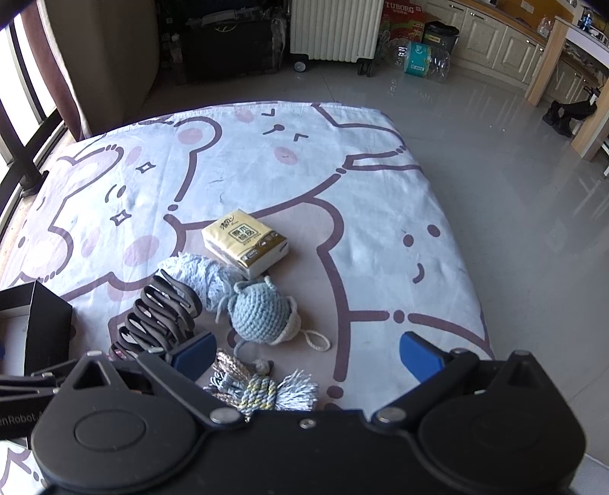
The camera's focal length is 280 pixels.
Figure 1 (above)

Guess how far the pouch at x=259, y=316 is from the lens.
Approx. 21.0 cm
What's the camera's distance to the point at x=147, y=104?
Approx. 78.4 cm
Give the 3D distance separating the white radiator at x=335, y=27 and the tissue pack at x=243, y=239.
Approx. 102.0 cm
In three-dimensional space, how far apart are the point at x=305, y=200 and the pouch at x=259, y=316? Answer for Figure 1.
Approx. 17.6 cm
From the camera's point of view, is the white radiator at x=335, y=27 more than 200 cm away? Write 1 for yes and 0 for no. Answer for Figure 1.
0
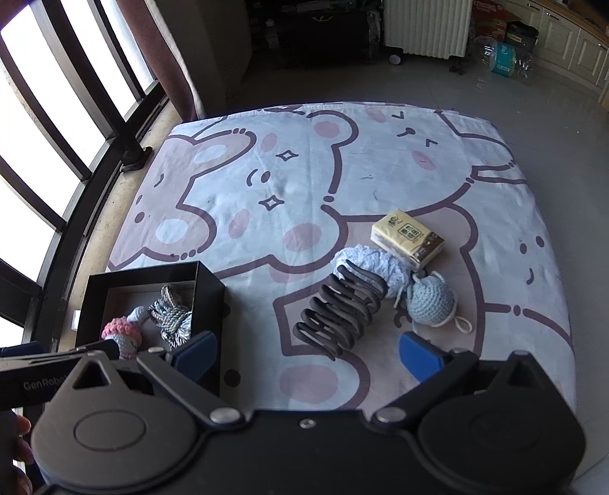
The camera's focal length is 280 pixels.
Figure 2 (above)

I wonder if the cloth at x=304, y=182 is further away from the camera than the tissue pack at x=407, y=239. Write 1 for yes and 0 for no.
1
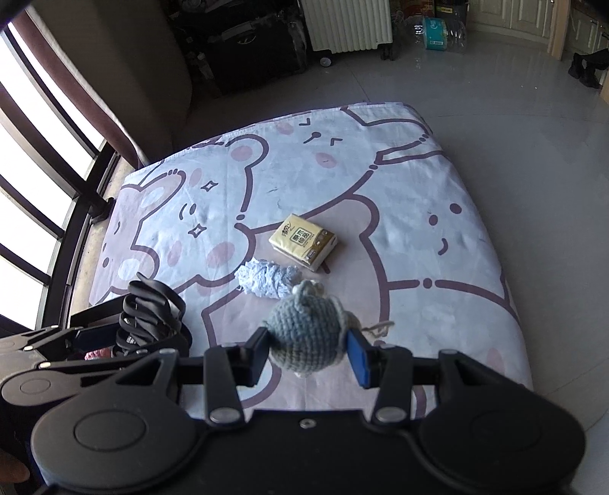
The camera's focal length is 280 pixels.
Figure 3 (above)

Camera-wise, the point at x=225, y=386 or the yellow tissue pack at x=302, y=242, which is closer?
The point at x=225, y=386
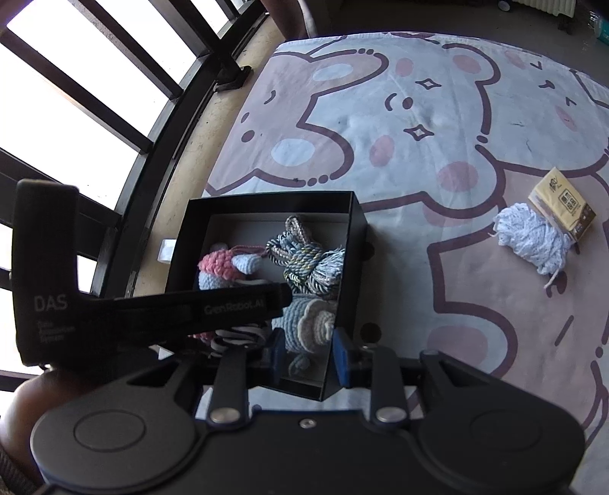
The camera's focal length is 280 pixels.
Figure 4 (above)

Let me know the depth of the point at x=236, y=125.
Approx. 41.7 cm
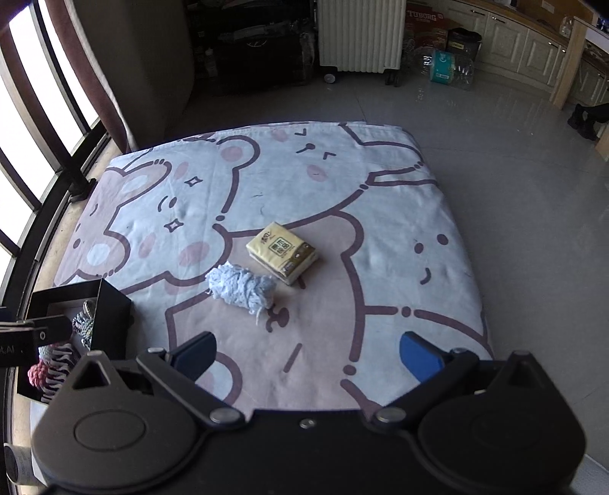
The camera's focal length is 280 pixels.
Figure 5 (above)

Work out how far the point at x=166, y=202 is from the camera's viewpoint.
Approx. 43.7 cm
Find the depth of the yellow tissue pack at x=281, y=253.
Approx. 33.7 cm
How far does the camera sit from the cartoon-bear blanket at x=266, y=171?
Approx. 45.9 cm
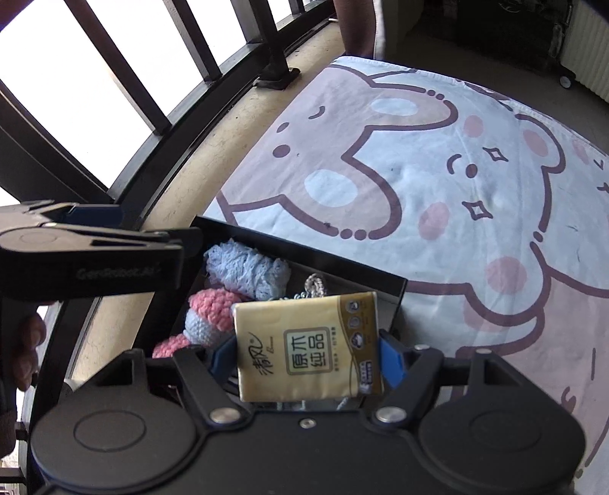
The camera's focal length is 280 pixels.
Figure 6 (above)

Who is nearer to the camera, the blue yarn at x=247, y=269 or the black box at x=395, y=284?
The black box
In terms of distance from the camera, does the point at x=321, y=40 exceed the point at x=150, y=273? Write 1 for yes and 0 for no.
1
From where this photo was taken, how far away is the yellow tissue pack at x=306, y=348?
Approx. 12.2 cm
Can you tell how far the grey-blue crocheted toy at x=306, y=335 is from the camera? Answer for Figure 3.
Approx. 12.4 cm
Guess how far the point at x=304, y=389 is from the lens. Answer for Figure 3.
Approx. 30.1 cm
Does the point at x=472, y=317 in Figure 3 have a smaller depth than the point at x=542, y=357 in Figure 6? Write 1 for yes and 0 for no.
0
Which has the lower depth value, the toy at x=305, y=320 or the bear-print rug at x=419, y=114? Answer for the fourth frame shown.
The toy
